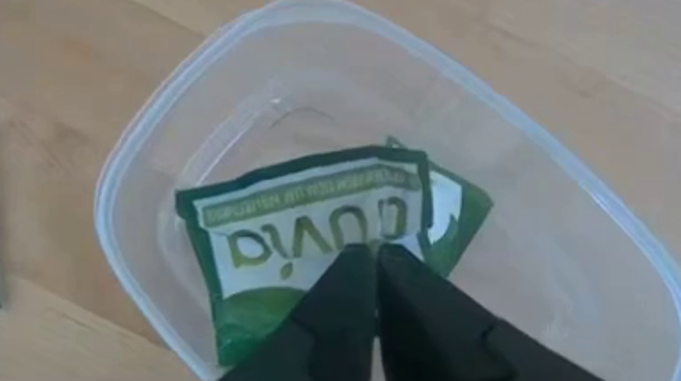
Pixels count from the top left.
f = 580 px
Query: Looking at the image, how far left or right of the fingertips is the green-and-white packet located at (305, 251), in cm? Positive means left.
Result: 1.3
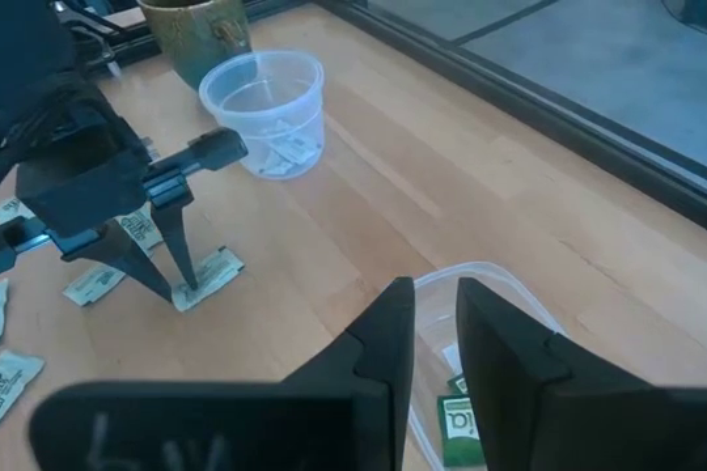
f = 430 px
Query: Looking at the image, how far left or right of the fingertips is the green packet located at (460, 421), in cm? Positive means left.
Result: -3.1
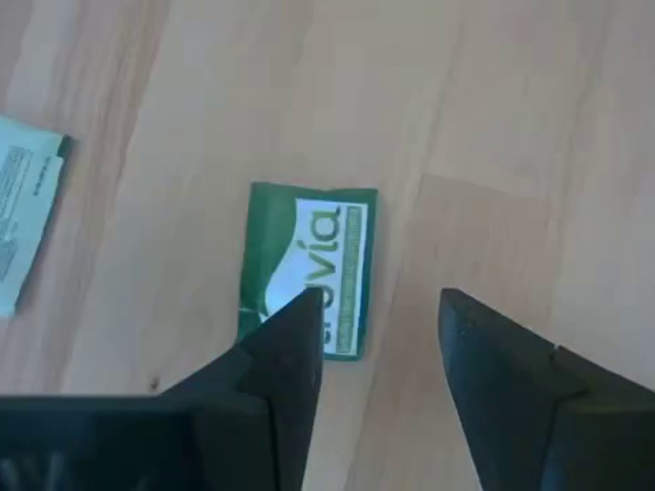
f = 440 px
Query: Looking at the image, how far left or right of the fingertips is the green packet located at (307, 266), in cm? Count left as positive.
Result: 2.0
